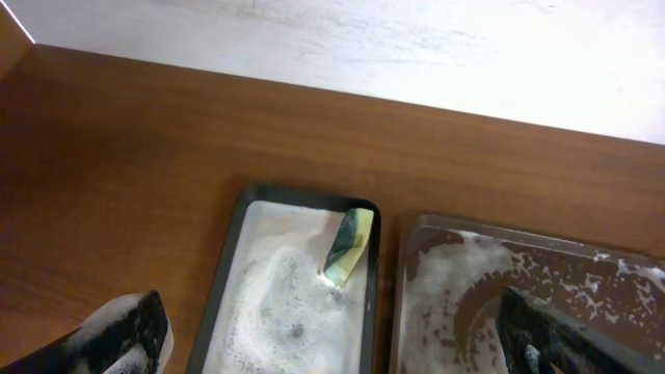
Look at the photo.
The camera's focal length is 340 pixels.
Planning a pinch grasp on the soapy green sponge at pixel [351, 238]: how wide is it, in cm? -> 3.6 centimeters
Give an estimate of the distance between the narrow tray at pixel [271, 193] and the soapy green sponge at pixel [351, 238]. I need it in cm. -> 13.1 centimeters
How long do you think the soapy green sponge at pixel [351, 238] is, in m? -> 0.097 meters
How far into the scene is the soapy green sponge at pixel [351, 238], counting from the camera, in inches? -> 16.1 inches
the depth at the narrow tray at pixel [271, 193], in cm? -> 46.3 centimeters
